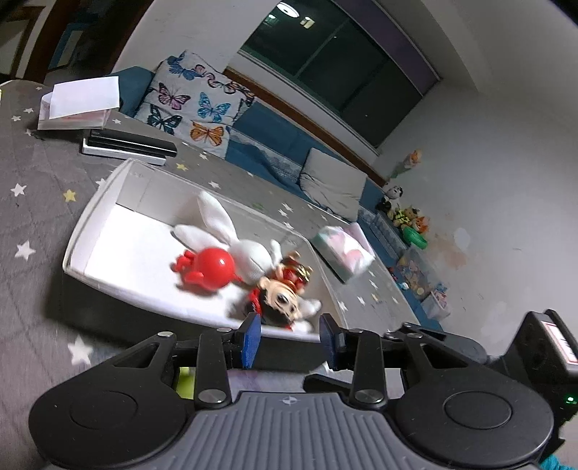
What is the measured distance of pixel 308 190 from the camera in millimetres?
2057

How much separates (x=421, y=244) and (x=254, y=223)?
2201 millimetres

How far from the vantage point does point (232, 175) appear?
586 mm

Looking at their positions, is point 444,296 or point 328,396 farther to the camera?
point 444,296

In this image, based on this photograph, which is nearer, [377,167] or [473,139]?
[473,139]

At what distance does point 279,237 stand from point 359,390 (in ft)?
1.12

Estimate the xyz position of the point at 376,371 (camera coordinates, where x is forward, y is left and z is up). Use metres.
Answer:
(0.072, -0.026, -0.035)

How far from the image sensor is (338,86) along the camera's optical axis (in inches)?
97.28

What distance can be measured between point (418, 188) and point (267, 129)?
1.64 meters

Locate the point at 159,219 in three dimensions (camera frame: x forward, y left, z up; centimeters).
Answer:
(32.3, 17.4, 4.5)

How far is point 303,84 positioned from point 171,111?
1.66 meters

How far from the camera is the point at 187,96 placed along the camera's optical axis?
1297 mm

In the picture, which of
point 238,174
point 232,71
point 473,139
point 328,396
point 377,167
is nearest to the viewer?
point 328,396

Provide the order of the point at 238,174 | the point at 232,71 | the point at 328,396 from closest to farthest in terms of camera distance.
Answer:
the point at 328,396 → the point at 238,174 → the point at 232,71

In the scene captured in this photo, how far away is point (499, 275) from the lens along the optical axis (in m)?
1.65

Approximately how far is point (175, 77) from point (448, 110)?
9.117 ft

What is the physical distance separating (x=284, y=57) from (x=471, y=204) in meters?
2.25

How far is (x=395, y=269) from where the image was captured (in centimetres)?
203.7

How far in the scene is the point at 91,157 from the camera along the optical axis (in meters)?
0.31

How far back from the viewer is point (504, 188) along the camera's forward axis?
5.686 ft

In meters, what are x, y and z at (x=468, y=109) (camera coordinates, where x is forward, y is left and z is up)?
(2.132, -1.933, 1.577)

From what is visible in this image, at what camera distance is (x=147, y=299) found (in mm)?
164
